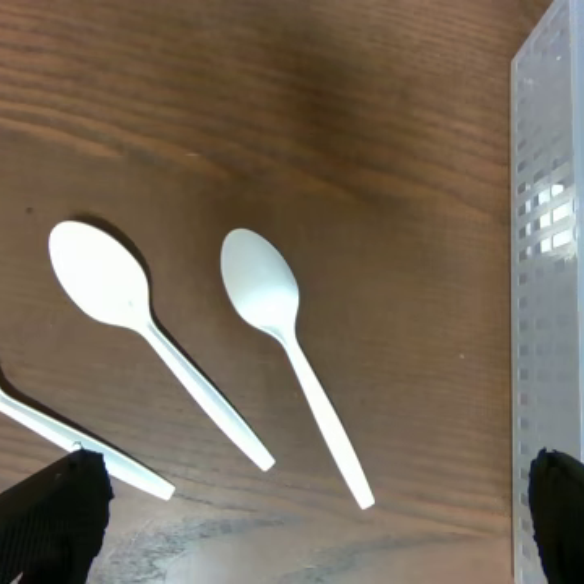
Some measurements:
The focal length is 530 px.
How far off are the gripper fingertips from the spoon located at (257, 273)? [centimeters]
Answer:
approx. 20.6 cm
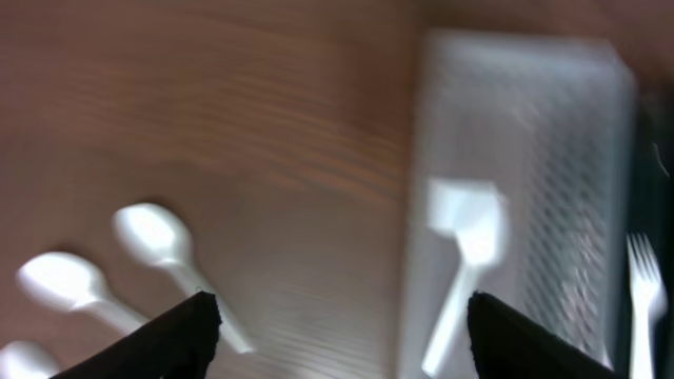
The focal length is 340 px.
How far off are the gripper fingertips from the white fork located at (649, 300)? [centimeters]
Answer:
approx. 35.6 cm
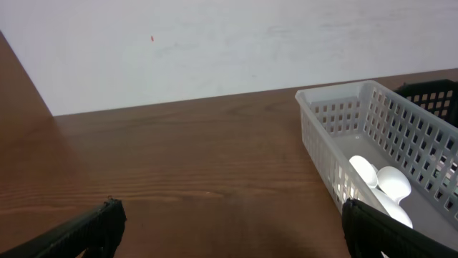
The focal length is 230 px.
How far off are the gripper fingertips from the black basket located at (433, 94)? [centimeters]
Answer:
approx. 40.8 cm
